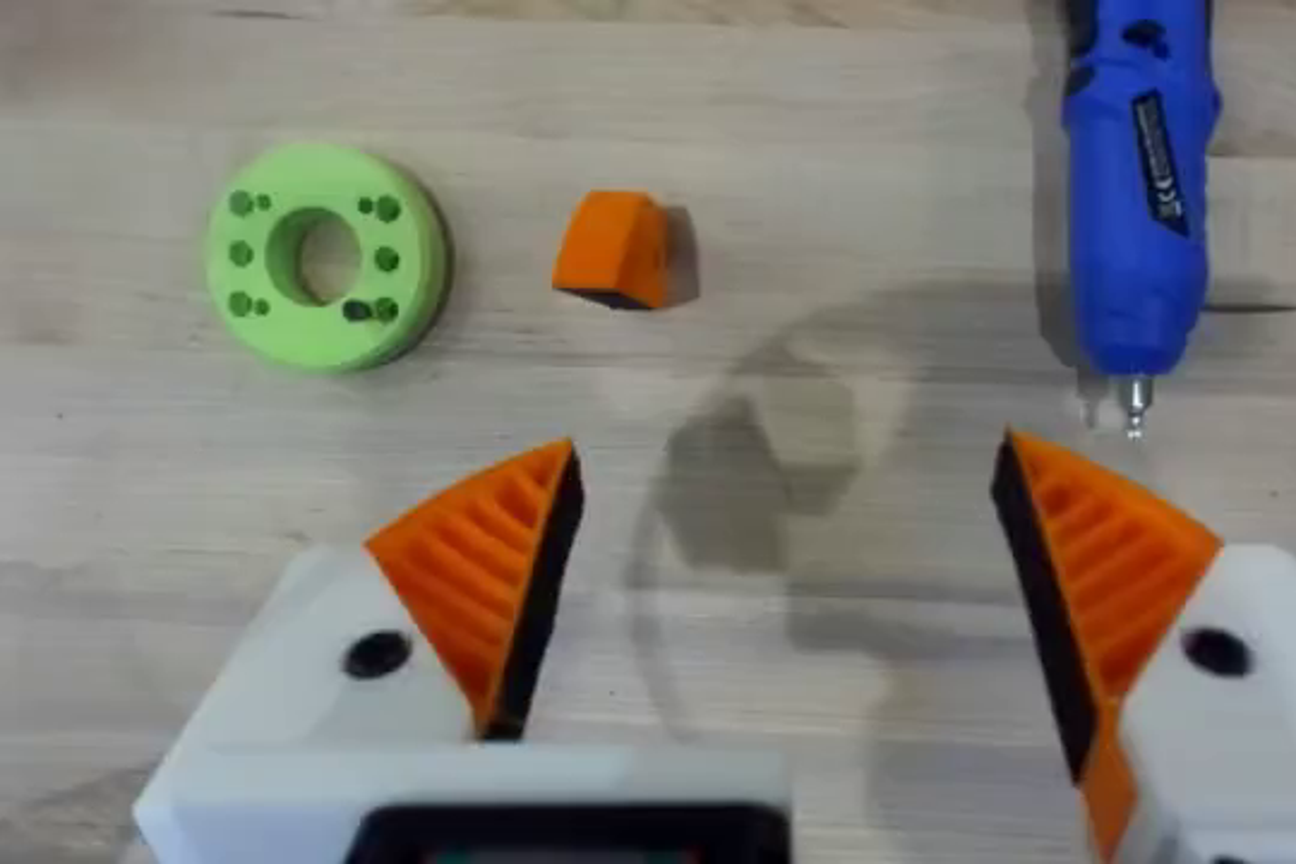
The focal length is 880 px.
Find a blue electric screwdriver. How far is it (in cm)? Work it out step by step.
Pixel: (1143, 99)
Edge pixels: (1071, 219), (1203, 219)
Apparent size = 1203 - 1071 = 132 px
True size ~ 4.3 cm
Distance = focal length * true size / apparent size = 880 * 4.3 / 132 = 28.7 cm
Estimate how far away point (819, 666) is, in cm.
35.7
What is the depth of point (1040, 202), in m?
0.344
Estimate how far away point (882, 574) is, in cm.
35.4
